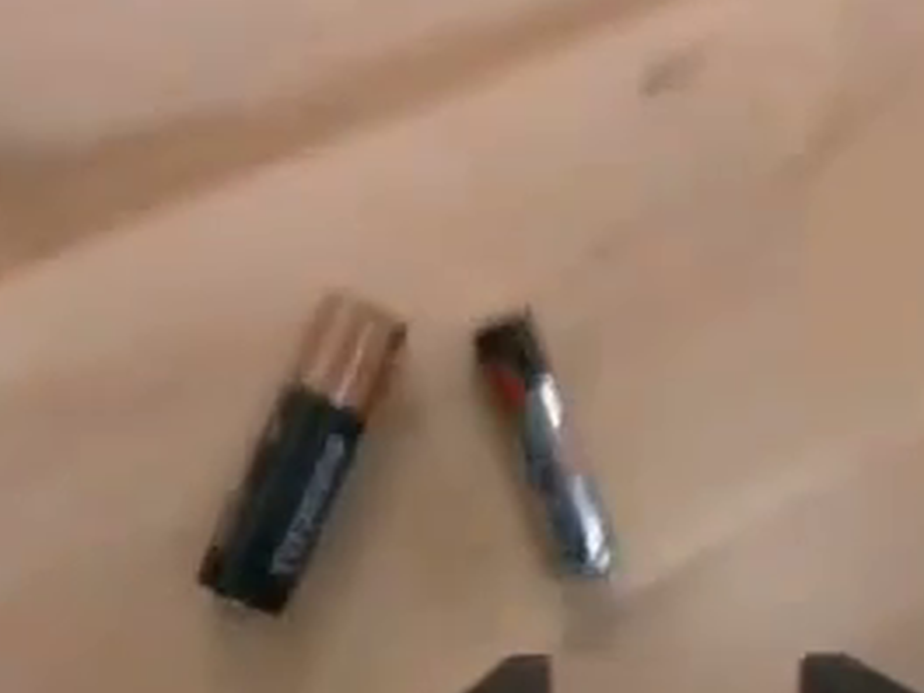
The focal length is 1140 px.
Query: What's the camera depth reading for the dark battery at pixel <351, 344>?
A) 2 centimeters B) 8 centimeters C) 4 centimeters D) 17 centimeters
Result: D
Query: What's the span of the dark battery at pixel <351, 344> along its longest direction?
A) 3 centimeters B) 5 centimeters
Result: B
